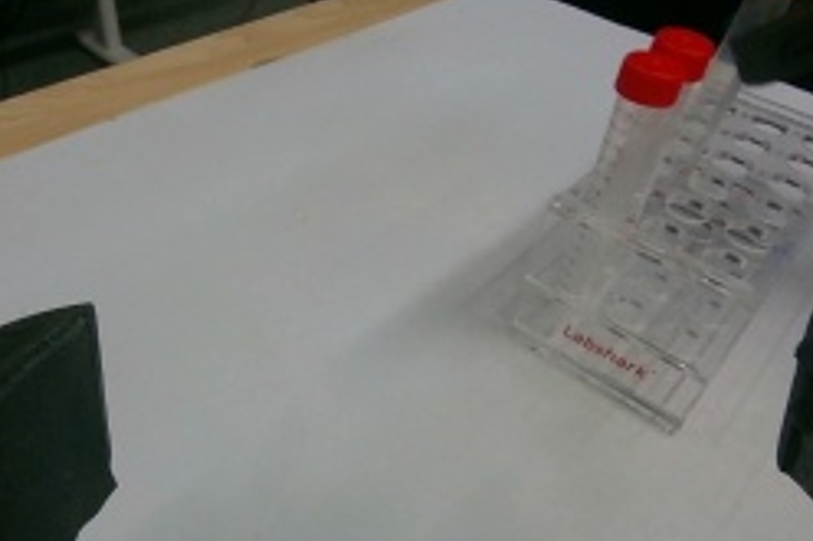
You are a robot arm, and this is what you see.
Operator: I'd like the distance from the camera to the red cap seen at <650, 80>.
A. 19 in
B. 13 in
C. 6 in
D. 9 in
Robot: D.
